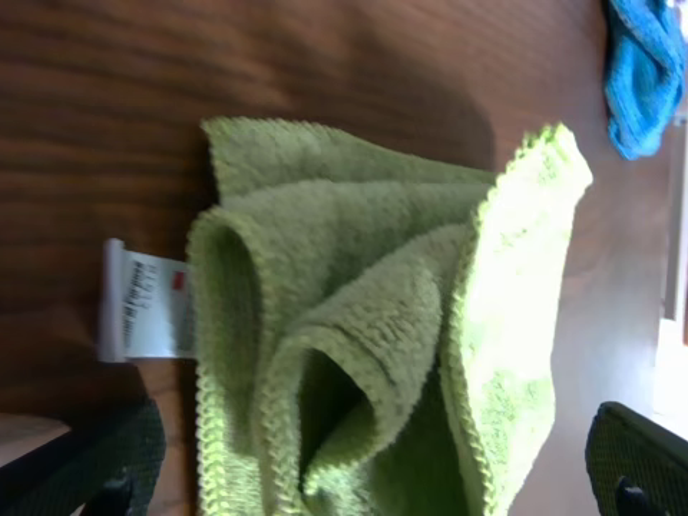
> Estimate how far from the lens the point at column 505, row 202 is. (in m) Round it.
0.10 metres
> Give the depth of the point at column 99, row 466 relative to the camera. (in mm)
77 millimetres
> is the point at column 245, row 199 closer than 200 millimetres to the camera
yes
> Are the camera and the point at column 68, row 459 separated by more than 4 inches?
no
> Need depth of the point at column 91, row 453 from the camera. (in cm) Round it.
7 centimetres
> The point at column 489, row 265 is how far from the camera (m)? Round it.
0.11 metres
